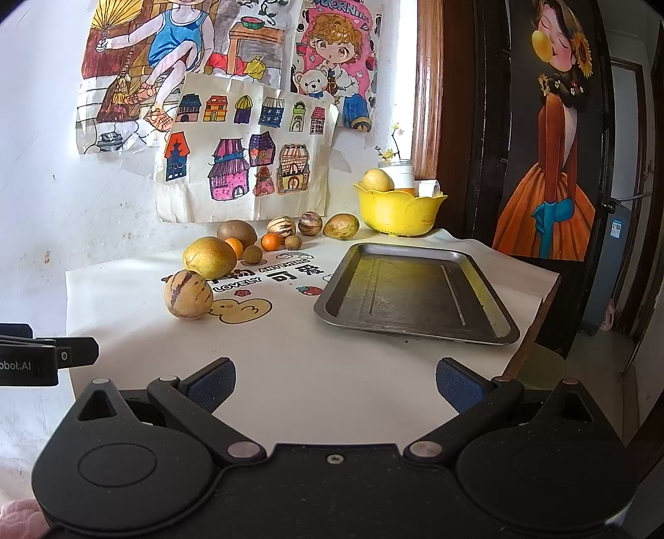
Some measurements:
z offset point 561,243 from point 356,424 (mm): 814
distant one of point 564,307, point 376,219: point 564,307
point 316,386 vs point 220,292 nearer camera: point 316,386
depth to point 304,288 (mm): 372
